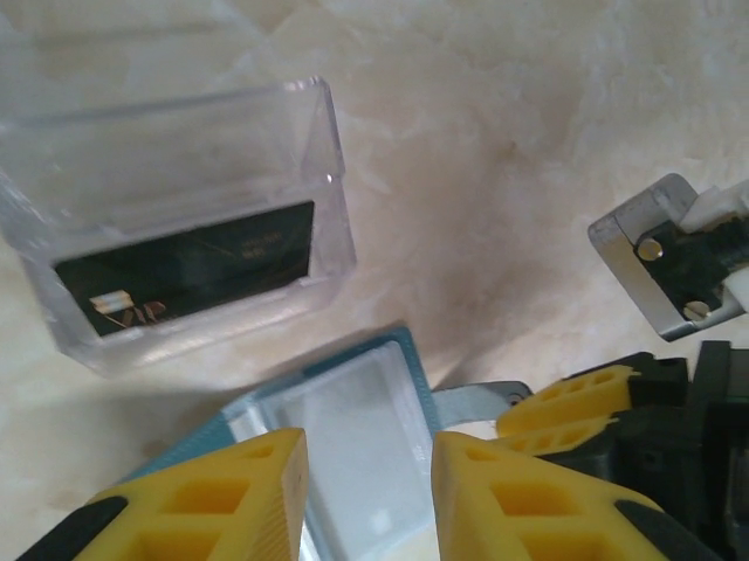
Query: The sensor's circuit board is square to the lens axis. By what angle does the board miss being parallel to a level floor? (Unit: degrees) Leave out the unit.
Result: 24
